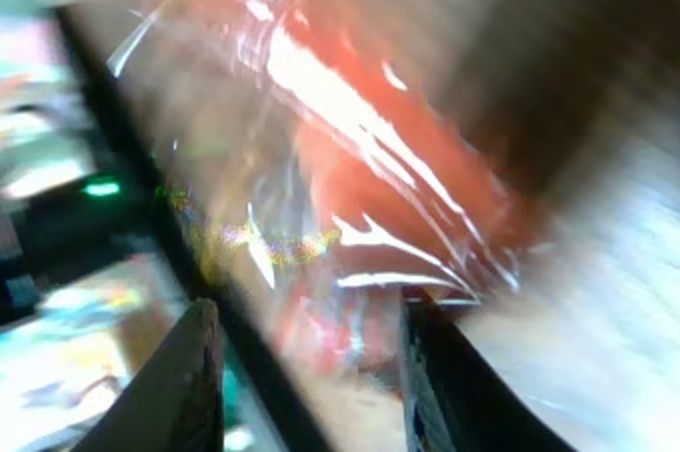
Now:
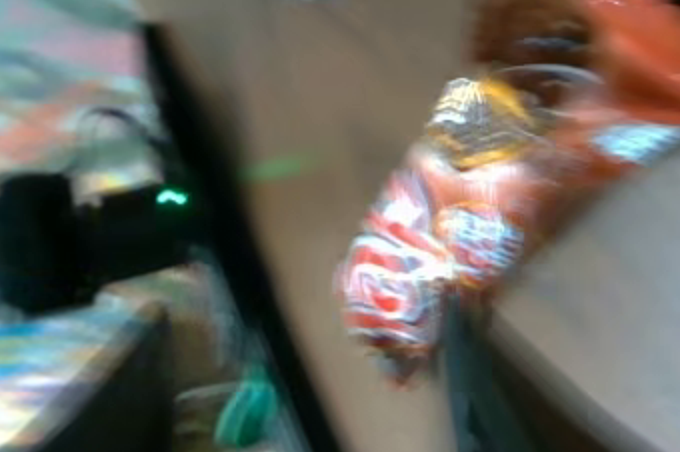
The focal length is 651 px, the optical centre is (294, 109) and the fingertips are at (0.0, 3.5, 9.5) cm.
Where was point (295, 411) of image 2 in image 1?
[266, 404]
